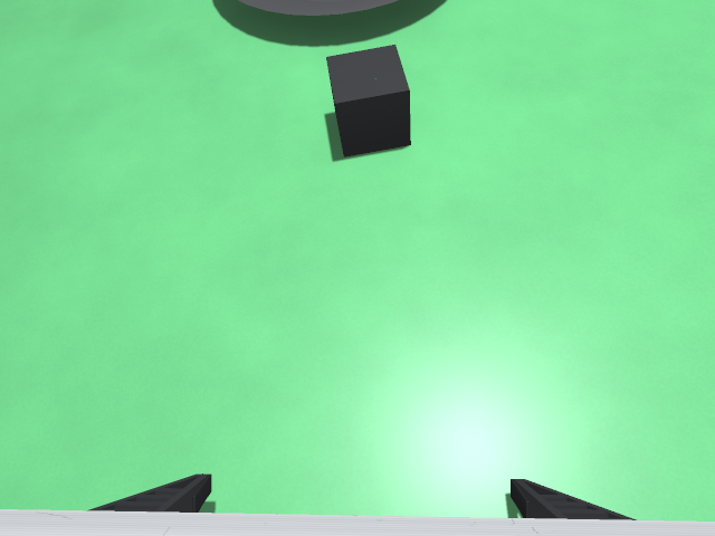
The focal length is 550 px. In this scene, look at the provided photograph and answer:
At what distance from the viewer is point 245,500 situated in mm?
159

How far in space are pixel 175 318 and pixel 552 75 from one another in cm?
19.0

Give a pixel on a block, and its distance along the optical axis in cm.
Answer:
(370,99), 20.6 cm

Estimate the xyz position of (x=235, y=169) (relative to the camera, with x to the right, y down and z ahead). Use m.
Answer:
(-0.052, -0.042, 0.231)

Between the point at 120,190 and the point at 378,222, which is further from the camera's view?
the point at 120,190

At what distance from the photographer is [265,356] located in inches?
7.21

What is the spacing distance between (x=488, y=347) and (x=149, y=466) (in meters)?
0.112

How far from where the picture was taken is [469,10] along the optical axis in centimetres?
27.5

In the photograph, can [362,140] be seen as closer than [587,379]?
No

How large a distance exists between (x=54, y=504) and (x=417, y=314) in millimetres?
126

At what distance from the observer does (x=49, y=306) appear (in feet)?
0.665

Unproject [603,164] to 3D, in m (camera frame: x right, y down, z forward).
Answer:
(0.096, -0.040, 0.213)

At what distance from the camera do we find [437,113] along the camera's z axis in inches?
9.35

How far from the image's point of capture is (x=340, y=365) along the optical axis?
0.179 metres

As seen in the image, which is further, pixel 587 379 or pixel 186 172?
pixel 186 172

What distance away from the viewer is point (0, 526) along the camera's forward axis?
0.212 ft

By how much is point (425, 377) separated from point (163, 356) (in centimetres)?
8.9

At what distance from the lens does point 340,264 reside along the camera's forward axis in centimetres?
20.0
